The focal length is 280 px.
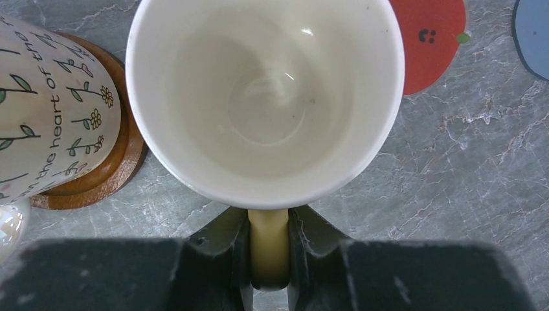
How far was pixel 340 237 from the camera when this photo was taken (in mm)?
78

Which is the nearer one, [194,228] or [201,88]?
[201,88]

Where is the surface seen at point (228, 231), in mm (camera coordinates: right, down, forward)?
(-13, 22, 83)

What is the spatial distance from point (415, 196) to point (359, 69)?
0.14 meters

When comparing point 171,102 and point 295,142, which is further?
point 295,142

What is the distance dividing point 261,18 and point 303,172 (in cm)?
6.1

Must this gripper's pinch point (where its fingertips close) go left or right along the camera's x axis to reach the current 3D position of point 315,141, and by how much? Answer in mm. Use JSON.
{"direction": "right", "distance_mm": 19}

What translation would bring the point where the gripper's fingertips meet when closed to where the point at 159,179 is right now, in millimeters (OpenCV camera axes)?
(-76, -1, 40)

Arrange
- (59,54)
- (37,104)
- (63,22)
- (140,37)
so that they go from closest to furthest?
(140,37) < (37,104) < (59,54) < (63,22)

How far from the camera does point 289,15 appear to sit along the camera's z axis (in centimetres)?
10.6

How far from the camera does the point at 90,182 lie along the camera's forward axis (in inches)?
6.92

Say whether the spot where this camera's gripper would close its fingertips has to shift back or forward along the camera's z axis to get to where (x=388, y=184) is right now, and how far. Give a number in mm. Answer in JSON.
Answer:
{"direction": "forward", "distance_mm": 52}

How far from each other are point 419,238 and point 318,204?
8.3 centimetres

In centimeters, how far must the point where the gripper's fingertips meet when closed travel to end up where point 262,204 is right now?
6.5

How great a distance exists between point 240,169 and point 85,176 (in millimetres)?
127

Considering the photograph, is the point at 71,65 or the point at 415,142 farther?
the point at 415,142

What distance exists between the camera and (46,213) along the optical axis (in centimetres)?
18.7

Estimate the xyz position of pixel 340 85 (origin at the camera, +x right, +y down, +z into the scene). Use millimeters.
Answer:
(27, -28, 110)

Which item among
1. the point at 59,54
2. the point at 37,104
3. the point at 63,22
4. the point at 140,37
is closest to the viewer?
the point at 140,37

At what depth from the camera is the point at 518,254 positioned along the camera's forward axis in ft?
0.71

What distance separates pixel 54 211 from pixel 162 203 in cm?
7.2

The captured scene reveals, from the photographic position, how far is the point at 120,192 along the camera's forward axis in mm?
189

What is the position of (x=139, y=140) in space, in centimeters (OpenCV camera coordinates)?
(-8.4, -1.0, 17.6)

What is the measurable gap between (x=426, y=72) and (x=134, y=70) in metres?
0.19

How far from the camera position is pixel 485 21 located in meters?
0.19

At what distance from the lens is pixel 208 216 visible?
0.640 feet

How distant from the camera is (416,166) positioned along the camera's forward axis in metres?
0.20
